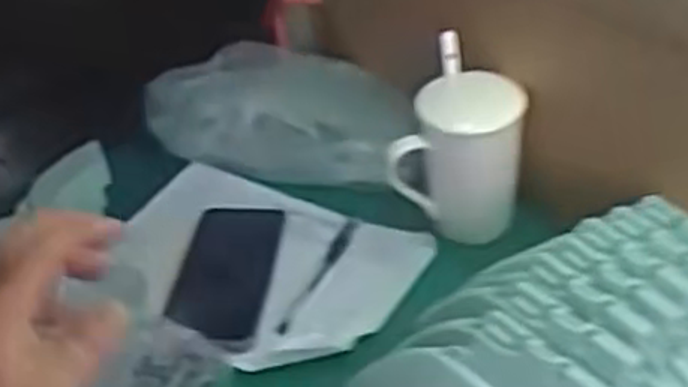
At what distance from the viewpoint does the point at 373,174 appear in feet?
3.117

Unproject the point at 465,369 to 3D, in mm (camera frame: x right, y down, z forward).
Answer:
(79, 115, 688)

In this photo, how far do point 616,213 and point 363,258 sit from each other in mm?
234

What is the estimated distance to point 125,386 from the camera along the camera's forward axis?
0.703 metres

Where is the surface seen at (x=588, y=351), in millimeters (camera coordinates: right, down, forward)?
(150, 97, 649)

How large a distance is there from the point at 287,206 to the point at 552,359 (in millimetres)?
378

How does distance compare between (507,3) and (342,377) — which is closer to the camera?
(342,377)

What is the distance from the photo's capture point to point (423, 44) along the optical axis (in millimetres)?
1295

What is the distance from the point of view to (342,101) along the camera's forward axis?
993mm

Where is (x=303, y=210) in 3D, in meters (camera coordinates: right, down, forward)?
(-0.037, 0.016, 0.959)

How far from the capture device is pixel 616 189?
80.2cm

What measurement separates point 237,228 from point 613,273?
386 millimetres

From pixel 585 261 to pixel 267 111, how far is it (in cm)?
39.0

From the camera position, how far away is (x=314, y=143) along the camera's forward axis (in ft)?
3.190

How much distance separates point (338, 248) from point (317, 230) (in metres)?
0.039

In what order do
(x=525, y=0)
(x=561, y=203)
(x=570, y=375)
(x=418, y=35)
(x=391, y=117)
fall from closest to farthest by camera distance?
(x=570, y=375) → (x=561, y=203) → (x=391, y=117) → (x=525, y=0) → (x=418, y=35)

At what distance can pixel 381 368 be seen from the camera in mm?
733

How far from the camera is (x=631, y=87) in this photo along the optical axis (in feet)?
2.548

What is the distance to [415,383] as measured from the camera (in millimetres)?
711

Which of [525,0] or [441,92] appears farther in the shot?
[525,0]

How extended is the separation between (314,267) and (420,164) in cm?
12.5

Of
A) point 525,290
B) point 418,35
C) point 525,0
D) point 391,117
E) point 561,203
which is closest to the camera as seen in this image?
point 525,290
